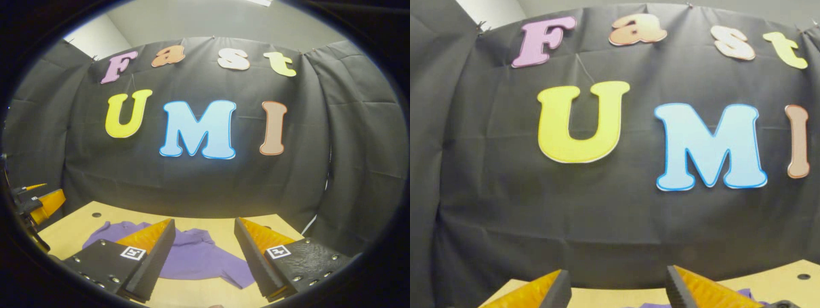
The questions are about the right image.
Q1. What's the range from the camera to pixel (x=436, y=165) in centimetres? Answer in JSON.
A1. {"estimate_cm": 54.5}

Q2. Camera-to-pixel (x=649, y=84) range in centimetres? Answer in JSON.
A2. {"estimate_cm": 56.4}

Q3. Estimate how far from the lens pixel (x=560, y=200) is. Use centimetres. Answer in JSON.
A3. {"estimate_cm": 53.4}

